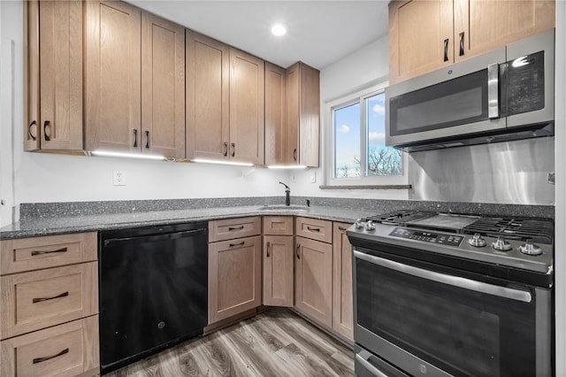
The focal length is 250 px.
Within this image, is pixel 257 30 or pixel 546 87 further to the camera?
pixel 257 30

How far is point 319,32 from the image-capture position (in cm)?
214

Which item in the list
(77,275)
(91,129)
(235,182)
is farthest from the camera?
(235,182)

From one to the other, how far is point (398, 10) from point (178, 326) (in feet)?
8.93

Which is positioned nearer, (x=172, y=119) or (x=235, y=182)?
(x=172, y=119)

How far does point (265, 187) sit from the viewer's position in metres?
3.01

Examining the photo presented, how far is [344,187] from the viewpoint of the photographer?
2508 mm

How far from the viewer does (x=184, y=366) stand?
63.8 inches

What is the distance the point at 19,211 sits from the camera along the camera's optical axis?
167cm

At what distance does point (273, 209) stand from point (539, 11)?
2.29 metres

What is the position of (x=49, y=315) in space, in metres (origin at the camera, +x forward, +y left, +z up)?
(1.35, 1.26, -0.69)

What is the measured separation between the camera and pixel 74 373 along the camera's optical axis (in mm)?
1414

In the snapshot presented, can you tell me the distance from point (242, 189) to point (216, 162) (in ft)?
1.72

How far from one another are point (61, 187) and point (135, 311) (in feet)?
3.52

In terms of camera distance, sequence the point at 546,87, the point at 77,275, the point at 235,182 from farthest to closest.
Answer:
the point at 235,182 > the point at 77,275 > the point at 546,87

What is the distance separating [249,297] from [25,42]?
2406mm

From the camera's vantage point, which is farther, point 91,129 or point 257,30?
point 257,30

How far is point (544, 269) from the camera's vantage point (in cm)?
82

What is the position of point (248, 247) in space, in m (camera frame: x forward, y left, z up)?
(2.16, 0.30, -0.51)

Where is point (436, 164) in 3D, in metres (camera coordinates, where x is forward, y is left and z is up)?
(1.81, -1.11, 0.18)

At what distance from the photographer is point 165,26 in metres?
2.01

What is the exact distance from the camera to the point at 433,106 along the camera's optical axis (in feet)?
4.81

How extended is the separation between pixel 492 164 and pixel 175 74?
239 centimetres
